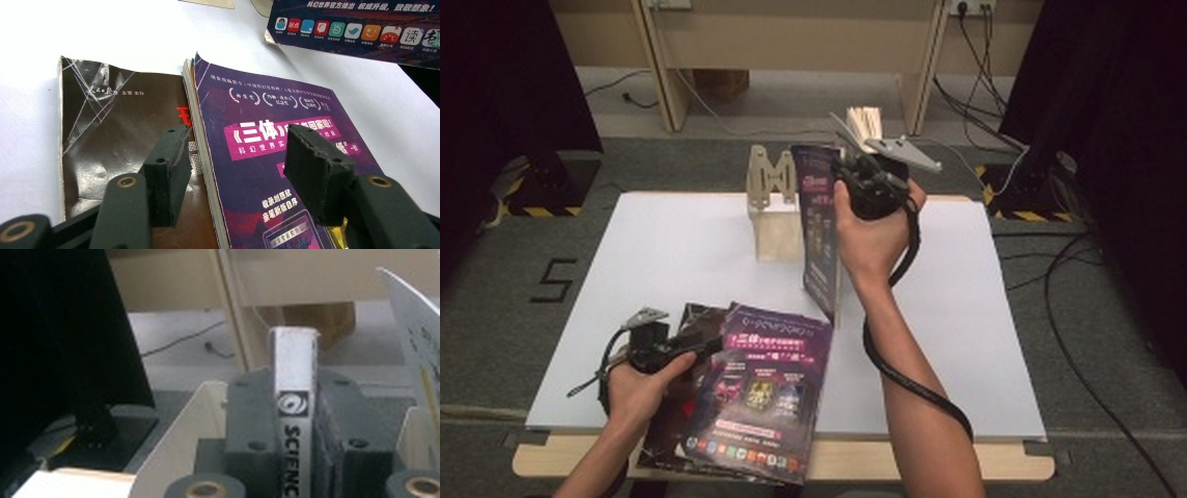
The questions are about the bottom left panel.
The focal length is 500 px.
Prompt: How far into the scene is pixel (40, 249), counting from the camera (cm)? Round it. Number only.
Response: 146

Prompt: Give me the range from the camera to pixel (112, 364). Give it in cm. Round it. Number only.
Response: 163

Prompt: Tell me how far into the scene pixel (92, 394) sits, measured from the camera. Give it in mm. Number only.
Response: 1700

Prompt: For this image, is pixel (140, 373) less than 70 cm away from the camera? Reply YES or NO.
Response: NO

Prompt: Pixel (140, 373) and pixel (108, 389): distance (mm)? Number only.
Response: 156

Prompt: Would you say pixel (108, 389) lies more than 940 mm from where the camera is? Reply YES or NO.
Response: YES

